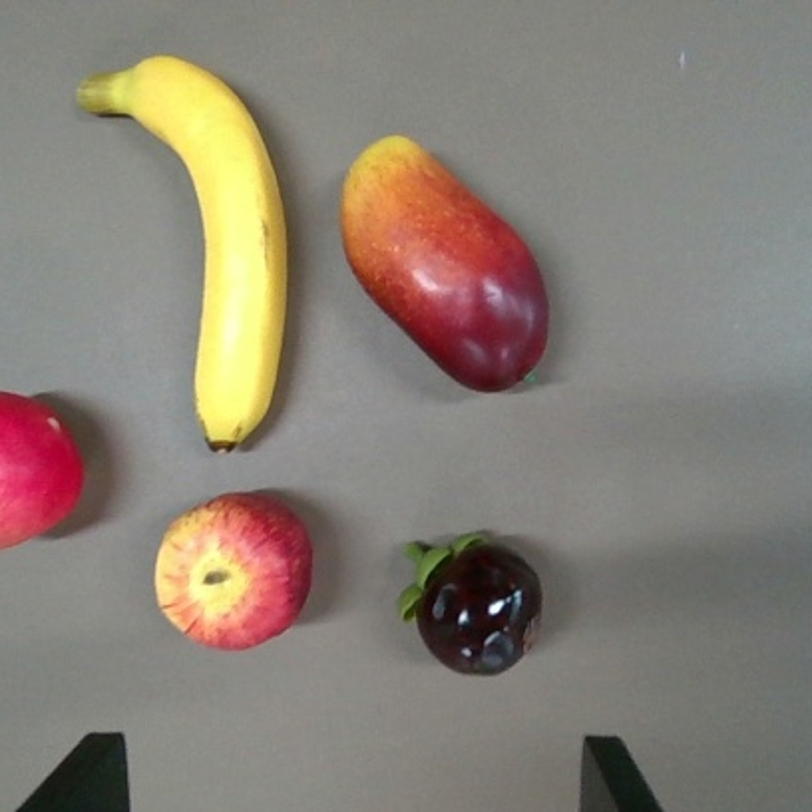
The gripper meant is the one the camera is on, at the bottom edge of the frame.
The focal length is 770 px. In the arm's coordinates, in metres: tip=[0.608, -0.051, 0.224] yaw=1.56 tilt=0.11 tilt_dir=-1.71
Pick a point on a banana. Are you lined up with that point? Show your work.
Banana: at (168, 94)
Going straight down, the gripper lands at: (425, 592)
Error right in the picture ≈ -0.114 m
Error up in the picture ≈ 0.229 m
Picture right, in the arm's axes = (cos(yaw), sin(yaw)) = (cos(1.56), sin(1.56)) = (0.011, 1.000)
Picture up, in the arm's axes = (-sin(yaw), cos(yaw)) = (-1.000, 0.011)
Move = error right × picture right + error up × picture up = -0.114 × (0.011, 1.000) + 0.229 × (-1.000, 0.011) = (-0.230, -0.111) m
New position = tip + move = (0.608, -0.051) + (-0.230, -0.111) = (0.378, -0.162) m
Length of the move = √((-0.230)² + (-0.111)²) = 0.255 m
Lined up (within 0.02 m)? 0.255 ≥ 0.02, so no
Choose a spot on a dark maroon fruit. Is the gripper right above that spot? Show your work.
Dark maroon fruit: at (472, 602)
Going straight down, the gripper lands at: (425, 592)
Error right in the picture ≈ 0.022 m
Error up in the picture ≈ -0.002 m
Picture right, in the arm's axes = (cos(yaw), sin(yaw)) = (cos(1.56), sin(1.56)) = (0.011, 1.000)
Picture up, in the arm's axes = (-sin(yaw), cos(yaw)) = (-1.000, 0.011)
Move = error right × picture right + error up × picture up = 0.022 × (0.011, 1.000) + (-0.002) × (-1.000, 0.011) = (0.002, 0.022) m
New position = tip + move = (0.608, -0.051) + (0.002, 0.022) = (0.610, -0.029) m
Length of the move = √(0.002² + 0.022²) = 0.022 m
Lined up (within 0.02 m)? 0.022 ≥ 0.02, so no
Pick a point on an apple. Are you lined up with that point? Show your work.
Apple: at (233, 556)
Going straight down, the gripper lands at: (425, 592)
Error right in the picture ≈ -0.082 m
Error up in the picture ≈ 0.020 m
Picture right, in the arm's axes = (cos(yaw), sin(yaw)) = (cos(1.56), sin(1.56)) = (0.011, 1.000)
Picture up, in the arm's axes = (-sin(yaw), cos(yaw)) = (-1.000, 0.011)
Move = error right × picture right + error up × picture up = -0.082 × (0.011, 1.000) + 0.020 × (-1.000, 0.011) = (-0.021, -0.082) m
New position = tip + move = (0.608, -0.051) + (-0.021, -0.082) = (0.587, -0.133) m
Length of the move = √((-0.021)² + (-0.082)²) = 0.085 m
Lined up (within 0.02 m)? 0.085 ≥ 0.02, so no
